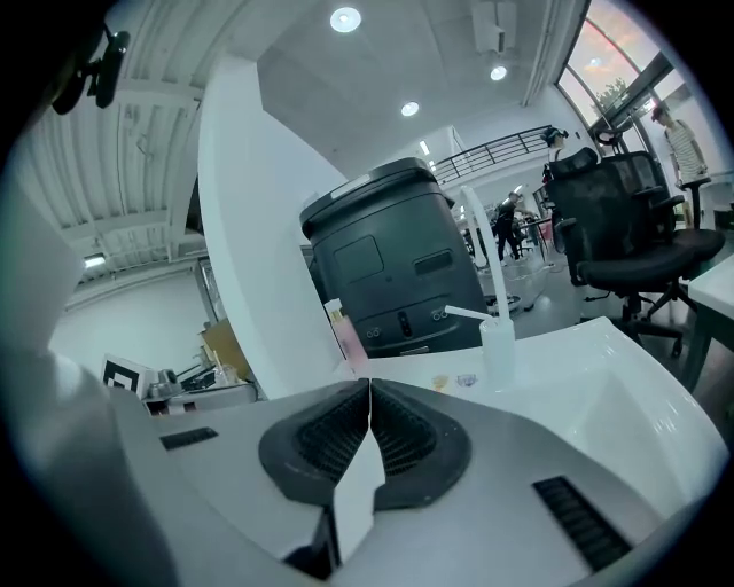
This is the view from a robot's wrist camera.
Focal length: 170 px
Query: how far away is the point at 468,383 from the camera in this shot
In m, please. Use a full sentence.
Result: The estimated depth of the point at 468,383 from the camera is 0.285 m.
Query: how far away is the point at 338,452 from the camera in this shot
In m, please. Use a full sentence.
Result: The estimated depth of the point at 338,452 from the camera is 0.070 m.
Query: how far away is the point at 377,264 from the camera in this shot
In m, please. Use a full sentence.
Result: The estimated depth of the point at 377,264 from the camera is 0.540 m.
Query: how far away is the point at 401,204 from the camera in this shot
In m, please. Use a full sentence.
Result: The estimated depth of the point at 401,204 from the camera is 0.495 m.
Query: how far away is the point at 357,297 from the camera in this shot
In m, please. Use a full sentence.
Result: The estimated depth of the point at 357,297 from the camera is 0.585 m.
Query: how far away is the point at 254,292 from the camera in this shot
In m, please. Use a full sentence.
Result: The estimated depth of the point at 254,292 from the camera is 0.396 m.
